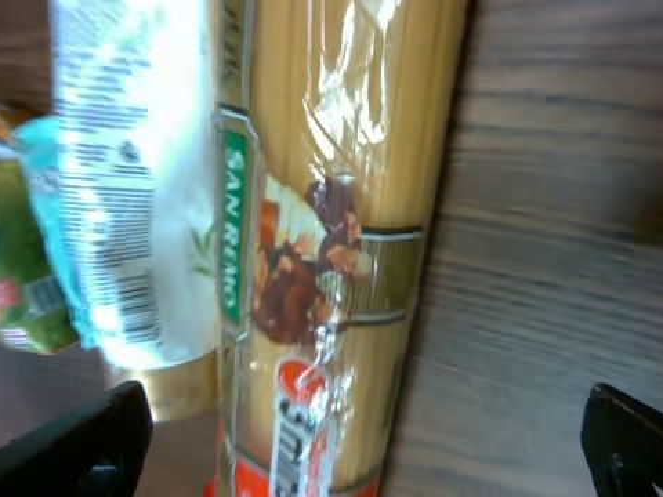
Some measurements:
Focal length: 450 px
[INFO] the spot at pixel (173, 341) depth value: 0.190 metres
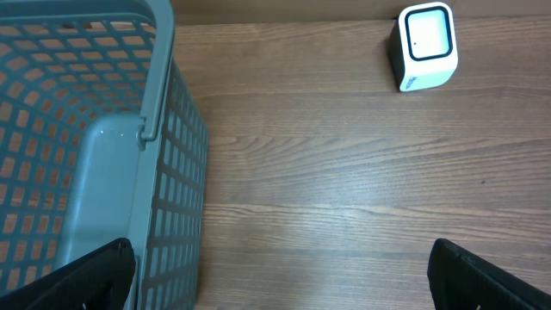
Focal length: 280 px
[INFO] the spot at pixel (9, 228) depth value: 0.370 metres
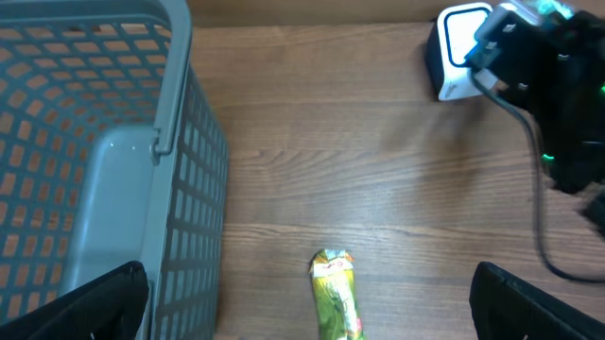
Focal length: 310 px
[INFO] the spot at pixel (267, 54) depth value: 0.576 metres
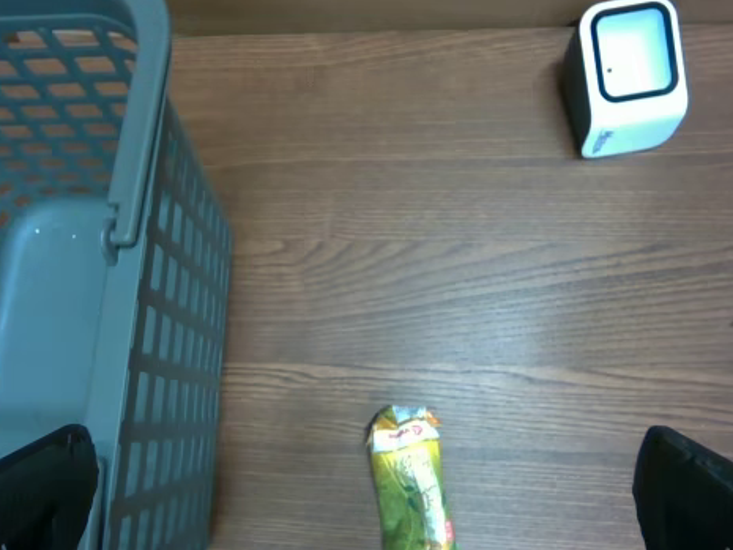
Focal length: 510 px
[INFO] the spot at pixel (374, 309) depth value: 0.495 metres
